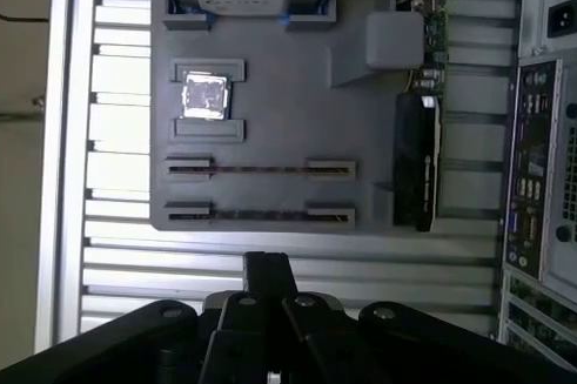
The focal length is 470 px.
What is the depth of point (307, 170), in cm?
36.0
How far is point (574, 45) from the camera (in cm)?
32.7
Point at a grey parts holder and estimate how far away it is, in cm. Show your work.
Pixel: (301, 122)
Opposite edges: (283, 230), (285, 23)
Span in pixels = √((285 - 283)² + (230 - 23)²) = 207 px
Actual span ≈ 16.5 cm
Depth = focal length × actual span / span in pixels = 470 × 16.5 / 207 = 37.5 cm
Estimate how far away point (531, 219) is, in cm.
33.5
